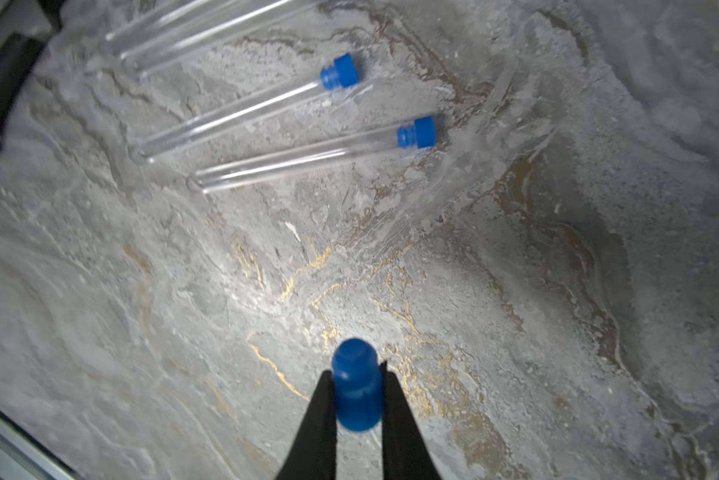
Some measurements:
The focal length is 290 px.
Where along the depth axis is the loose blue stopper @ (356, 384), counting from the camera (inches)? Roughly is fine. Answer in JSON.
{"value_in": 3}

